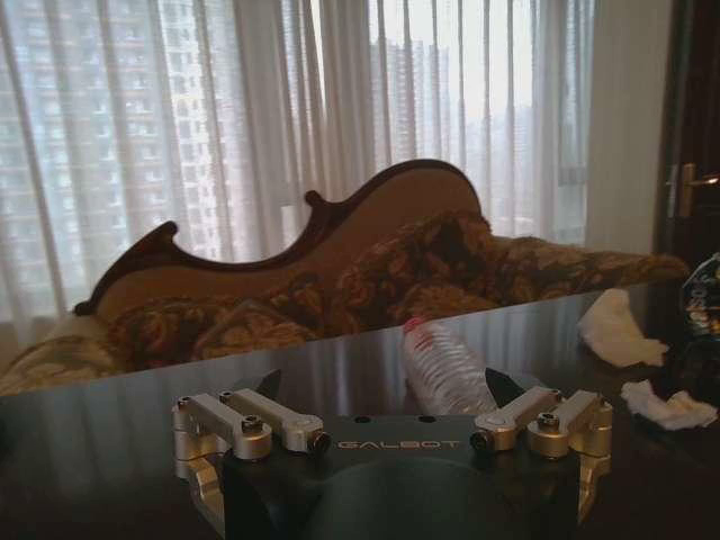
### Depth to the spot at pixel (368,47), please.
Maybe 8.0 feet.

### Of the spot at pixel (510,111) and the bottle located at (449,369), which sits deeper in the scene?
the spot at pixel (510,111)

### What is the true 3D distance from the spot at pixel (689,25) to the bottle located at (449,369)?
It comes to 7.6 feet.

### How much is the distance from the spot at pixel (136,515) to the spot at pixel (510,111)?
roughly 9.9 feet

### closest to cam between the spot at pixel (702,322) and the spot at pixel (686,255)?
The spot at pixel (702,322) is nearer the lens.

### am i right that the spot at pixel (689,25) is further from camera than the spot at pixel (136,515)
yes

